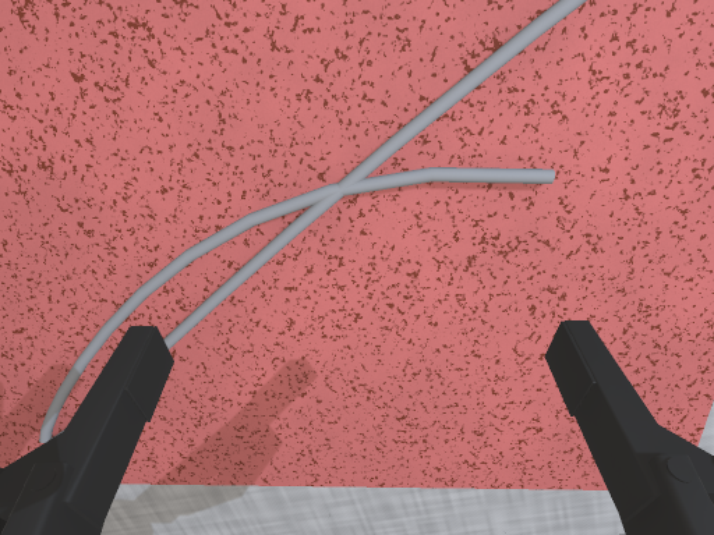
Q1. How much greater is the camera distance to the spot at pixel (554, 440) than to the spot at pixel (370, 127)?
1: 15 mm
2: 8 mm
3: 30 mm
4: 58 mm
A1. 4: 58 mm

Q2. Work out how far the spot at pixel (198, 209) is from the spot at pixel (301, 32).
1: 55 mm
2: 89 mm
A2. 2: 89 mm

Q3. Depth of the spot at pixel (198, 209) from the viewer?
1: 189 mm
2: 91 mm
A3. 1: 189 mm

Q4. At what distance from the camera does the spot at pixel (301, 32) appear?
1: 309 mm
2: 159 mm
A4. 2: 159 mm

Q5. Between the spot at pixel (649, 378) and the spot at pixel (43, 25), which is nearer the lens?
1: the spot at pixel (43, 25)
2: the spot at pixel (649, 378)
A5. 1: the spot at pixel (43, 25)

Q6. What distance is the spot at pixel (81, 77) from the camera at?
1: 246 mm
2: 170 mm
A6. 2: 170 mm

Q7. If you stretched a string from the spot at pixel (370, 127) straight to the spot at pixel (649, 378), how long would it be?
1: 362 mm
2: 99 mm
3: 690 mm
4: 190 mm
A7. 4: 190 mm

